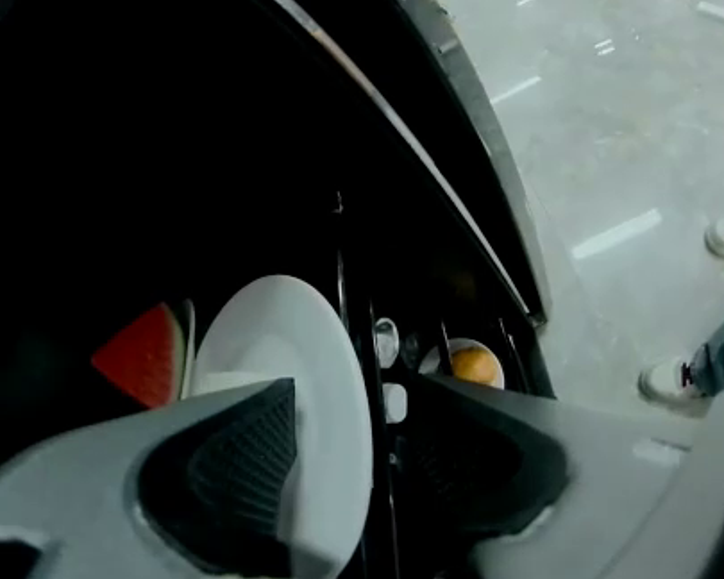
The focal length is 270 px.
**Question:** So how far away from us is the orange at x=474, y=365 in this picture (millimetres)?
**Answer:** roughly 386 millimetres

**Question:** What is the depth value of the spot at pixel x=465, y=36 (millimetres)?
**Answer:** roughly 1058 millimetres

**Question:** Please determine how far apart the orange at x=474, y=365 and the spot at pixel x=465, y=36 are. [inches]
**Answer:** roughly 66.3 inches

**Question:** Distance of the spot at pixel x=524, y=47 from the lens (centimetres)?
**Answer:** roughly 82.9 centimetres

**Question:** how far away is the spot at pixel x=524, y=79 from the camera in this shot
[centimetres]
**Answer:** roughly 80.8 centimetres

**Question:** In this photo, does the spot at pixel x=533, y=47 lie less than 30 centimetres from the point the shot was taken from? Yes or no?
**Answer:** no

